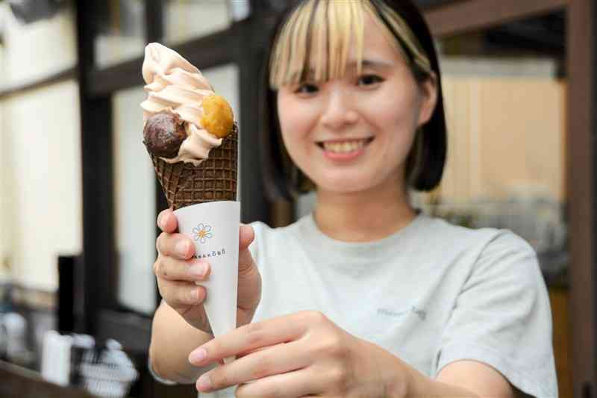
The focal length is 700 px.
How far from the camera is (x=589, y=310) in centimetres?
216

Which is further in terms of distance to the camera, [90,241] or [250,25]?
[90,241]

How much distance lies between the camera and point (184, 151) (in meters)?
0.90

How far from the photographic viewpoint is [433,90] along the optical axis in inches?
51.6

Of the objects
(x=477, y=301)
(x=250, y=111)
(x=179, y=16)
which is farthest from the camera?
(x=179, y=16)

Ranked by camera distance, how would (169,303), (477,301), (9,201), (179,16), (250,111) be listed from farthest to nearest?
(9,201) → (179,16) → (250,111) → (477,301) → (169,303)

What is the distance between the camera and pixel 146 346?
4086 millimetres

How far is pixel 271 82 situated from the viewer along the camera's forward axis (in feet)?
4.41

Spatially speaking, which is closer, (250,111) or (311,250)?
(311,250)

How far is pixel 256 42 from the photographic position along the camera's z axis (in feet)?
10.6

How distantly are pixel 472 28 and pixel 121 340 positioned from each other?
3.03 m

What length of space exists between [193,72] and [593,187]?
158 cm

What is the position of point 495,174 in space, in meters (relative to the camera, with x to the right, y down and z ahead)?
(2.13, -0.27, 7.59)

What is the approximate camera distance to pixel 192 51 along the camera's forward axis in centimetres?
364

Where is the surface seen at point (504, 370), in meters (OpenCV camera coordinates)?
(0.32, 0.26, 1.07)

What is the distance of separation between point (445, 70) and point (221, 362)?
4.96m

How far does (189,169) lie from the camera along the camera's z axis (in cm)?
93

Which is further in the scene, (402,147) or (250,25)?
(250,25)

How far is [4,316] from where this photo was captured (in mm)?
5629

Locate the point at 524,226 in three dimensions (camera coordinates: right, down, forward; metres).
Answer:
(2.22, 0.27, 6.90)

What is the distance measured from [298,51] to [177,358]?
1.78 feet

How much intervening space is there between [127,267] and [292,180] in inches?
136

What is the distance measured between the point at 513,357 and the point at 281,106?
577mm
